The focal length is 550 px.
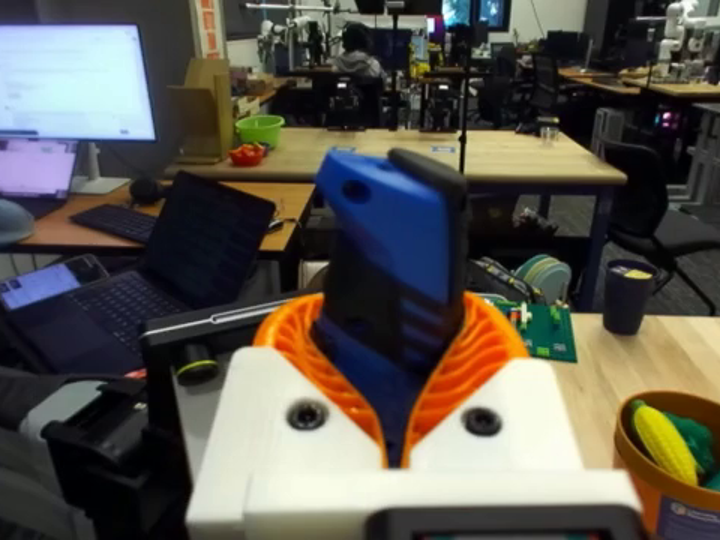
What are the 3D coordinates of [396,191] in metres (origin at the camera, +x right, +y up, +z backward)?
(0.008, 0.016, -0.112)

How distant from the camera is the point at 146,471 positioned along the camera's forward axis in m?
0.263

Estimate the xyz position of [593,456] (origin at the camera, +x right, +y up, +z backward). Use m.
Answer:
(0.257, -0.206, -0.597)

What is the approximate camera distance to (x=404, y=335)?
119 millimetres

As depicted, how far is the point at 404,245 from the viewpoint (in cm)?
11.4

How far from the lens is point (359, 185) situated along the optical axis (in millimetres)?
116

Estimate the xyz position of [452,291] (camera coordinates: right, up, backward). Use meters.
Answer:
(0.019, -0.005, -0.114)

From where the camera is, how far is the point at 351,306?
122 mm

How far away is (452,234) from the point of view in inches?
4.39

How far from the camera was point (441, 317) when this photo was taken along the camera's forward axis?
0.116 m

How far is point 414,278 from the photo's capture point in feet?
0.379

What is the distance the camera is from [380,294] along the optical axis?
119 mm
